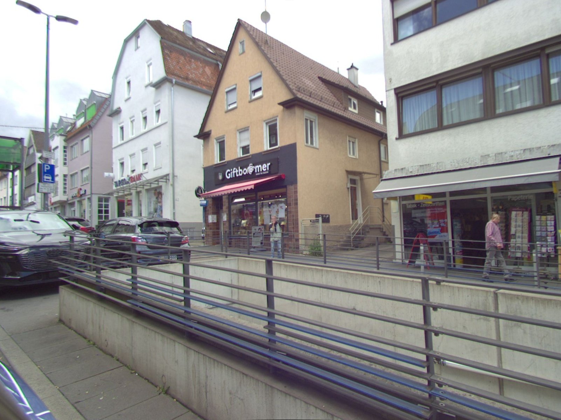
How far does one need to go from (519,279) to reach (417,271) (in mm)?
2576

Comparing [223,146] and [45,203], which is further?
[45,203]

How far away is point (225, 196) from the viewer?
62.3 feet

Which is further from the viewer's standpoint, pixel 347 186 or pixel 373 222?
pixel 373 222

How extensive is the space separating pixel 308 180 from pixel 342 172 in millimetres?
2900

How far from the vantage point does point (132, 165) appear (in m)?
27.4

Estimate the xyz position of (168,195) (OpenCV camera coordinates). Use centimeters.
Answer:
(-737, -93, 2327)

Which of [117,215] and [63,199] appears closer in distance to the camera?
[117,215]

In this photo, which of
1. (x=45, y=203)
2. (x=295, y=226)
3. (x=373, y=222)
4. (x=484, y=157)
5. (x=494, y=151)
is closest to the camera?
(x=484, y=157)

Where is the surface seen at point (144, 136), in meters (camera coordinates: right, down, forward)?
(-9.88, -5.22, 25.86)

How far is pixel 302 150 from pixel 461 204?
26.8 feet

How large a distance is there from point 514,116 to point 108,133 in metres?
34.3

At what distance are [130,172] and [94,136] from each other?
920 cm

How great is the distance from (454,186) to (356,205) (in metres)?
9.94

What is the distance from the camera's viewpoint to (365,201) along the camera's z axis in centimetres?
1951

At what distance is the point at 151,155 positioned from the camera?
24978 millimetres

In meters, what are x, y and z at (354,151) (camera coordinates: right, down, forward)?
(4.14, -3.16, 19.28)

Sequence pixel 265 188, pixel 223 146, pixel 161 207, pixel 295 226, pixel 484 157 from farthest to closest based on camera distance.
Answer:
pixel 161 207 > pixel 223 146 > pixel 265 188 > pixel 295 226 > pixel 484 157

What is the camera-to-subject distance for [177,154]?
23693 millimetres

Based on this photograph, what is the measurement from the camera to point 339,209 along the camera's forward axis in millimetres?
17630

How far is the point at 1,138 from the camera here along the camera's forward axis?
59.8ft

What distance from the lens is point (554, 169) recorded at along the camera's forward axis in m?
7.73

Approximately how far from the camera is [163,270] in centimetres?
1017
